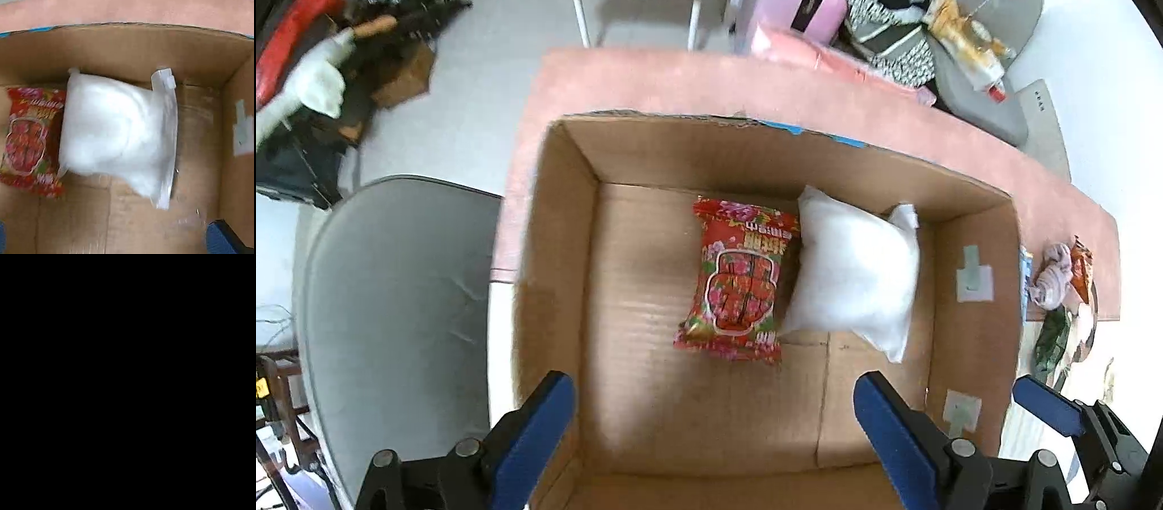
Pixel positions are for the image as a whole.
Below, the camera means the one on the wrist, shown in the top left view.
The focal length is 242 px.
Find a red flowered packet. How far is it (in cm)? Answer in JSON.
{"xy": [33, 141], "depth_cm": 24.0}
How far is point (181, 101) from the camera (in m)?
0.249
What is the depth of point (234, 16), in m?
0.249
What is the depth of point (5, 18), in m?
0.311
